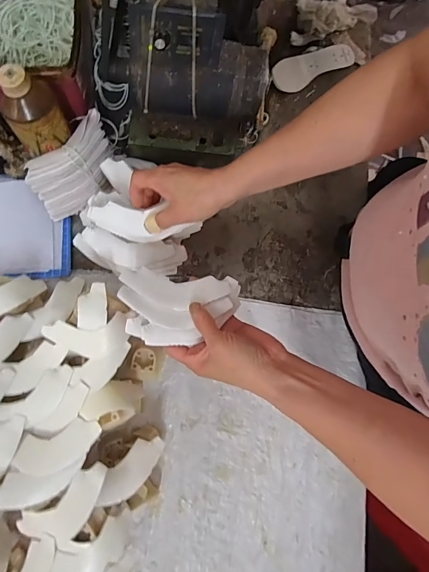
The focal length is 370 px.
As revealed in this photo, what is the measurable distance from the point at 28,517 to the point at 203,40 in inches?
21.25

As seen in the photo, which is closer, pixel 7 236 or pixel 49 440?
pixel 49 440

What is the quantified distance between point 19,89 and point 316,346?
0.495 m

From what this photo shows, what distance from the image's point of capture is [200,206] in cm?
36.7

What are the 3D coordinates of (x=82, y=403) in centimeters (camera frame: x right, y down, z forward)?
(-15.0, 12.3, 41.3)

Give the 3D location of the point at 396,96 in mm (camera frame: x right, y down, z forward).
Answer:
(143, -155, 289)

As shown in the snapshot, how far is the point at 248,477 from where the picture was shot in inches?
20.56

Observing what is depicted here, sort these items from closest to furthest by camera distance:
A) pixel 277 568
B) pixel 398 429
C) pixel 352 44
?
1. pixel 398 429
2. pixel 277 568
3. pixel 352 44

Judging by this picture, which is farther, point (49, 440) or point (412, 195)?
point (49, 440)

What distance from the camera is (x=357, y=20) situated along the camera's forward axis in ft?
1.981

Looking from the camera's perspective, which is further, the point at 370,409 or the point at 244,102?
the point at 244,102

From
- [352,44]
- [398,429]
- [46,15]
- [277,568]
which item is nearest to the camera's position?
[398,429]

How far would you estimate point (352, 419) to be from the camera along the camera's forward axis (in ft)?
1.097

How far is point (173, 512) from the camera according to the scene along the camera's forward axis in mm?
504

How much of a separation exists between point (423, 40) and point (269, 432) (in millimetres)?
465

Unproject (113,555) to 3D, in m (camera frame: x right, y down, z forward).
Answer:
(-0.108, 0.267, 0.410)

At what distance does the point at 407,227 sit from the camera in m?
0.282

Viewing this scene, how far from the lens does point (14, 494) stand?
1.302 feet

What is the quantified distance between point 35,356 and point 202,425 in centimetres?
23.5

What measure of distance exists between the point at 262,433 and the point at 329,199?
347 millimetres

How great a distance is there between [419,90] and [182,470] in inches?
19.30

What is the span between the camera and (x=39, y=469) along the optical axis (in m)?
0.407

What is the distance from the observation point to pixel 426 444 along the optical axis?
1.025 ft
